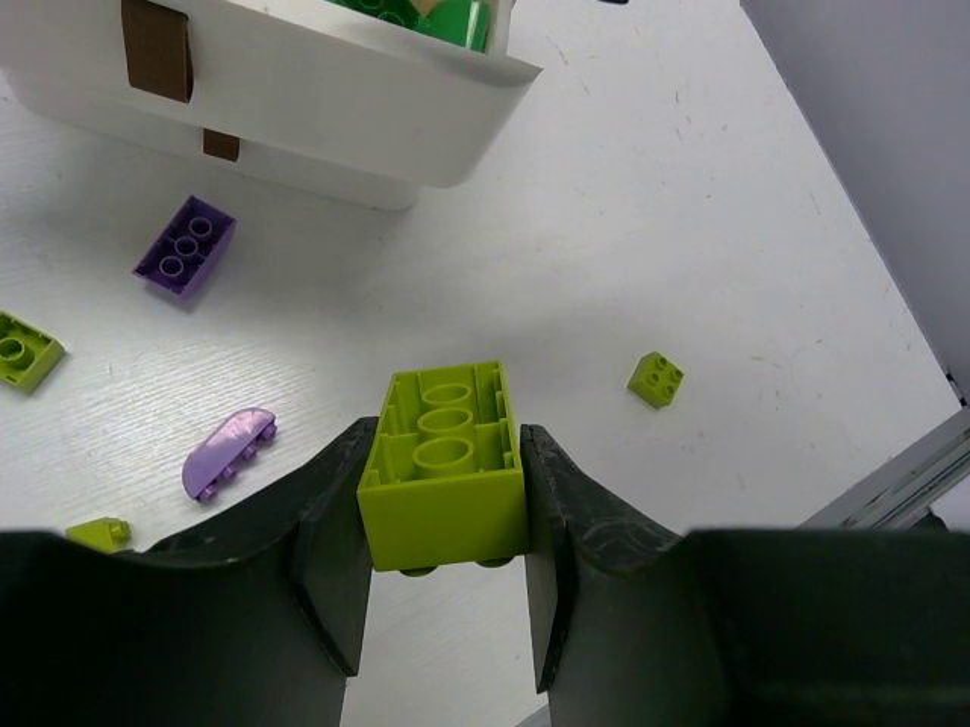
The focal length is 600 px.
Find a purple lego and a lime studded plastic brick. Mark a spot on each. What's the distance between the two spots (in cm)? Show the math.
Purple lego: at (190, 246), depth ≈ 37.5 cm
Lime studded plastic brick: at (443, 485), depth ≈ 11.3 cm
Offset across the image ≈ 20.1 cm
Depth offset = 37.5 − 11.3 = 26.2 cm
Straight-line distance = √(offset across the image² + depth offset²) = √(20.1² + 26.2²) = 33.0 cm
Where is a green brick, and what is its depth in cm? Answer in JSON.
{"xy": [28, 352], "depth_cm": 33.0}
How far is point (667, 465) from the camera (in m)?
0.472
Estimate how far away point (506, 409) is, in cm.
14.1
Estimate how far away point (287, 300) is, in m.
0.403
